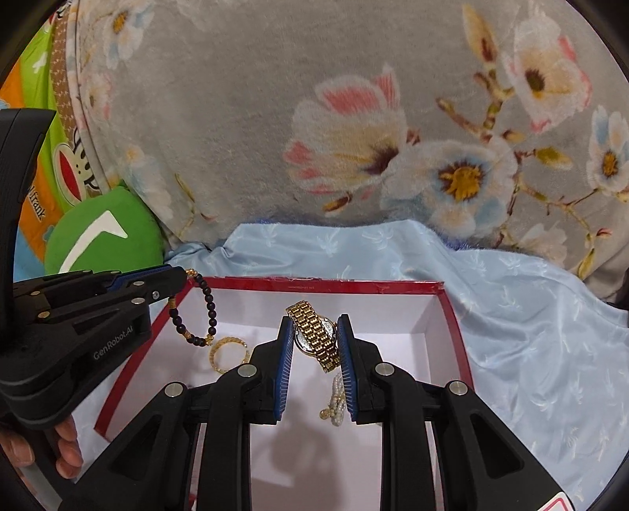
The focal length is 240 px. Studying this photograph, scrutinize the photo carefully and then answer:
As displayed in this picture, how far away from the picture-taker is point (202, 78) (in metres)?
0.249

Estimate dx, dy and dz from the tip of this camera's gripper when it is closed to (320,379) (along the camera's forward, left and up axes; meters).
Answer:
(0.130, -0.005, -0.097)

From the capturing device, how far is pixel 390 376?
0.073 meters

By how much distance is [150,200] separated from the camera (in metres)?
0.435

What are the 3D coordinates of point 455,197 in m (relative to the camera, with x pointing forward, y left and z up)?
(0.307, -0.205, 0.098)

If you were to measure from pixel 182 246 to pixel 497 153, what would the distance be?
2.101 ft

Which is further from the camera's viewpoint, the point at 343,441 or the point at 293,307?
the point at 343,441

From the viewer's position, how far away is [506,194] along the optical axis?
0.274 metres

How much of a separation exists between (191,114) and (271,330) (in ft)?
1.176

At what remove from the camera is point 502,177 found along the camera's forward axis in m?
0.257

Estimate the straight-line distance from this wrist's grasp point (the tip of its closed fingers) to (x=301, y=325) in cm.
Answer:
1.0

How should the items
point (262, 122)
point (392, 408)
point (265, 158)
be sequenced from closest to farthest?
point (392, 408) < point (262, 122) < point (265, 158)

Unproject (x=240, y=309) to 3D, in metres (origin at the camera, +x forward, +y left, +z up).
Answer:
(0.321, 0.104, -0.063)

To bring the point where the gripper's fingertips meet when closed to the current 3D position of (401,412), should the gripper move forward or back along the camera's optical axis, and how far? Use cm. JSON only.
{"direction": "back", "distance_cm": 7.2}

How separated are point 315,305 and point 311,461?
0.595ft

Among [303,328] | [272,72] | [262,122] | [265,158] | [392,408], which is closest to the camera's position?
[392,408]

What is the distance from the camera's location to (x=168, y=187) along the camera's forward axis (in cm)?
41.2

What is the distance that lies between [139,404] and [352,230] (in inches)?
15.45

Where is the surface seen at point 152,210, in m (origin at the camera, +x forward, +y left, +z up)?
(0.457, 0.374, 0.123)

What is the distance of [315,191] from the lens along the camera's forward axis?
371 mm

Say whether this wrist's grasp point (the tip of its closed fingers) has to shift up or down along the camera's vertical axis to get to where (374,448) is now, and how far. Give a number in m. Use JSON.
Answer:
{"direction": "down", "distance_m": 0.146}

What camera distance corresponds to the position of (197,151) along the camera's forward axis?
0.347m

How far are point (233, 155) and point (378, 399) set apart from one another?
1.264 feet

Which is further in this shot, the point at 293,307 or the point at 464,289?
the point at 464,289

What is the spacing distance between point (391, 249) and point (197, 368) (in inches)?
12.83

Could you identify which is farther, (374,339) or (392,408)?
(374,339)

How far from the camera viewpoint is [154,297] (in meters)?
0.119
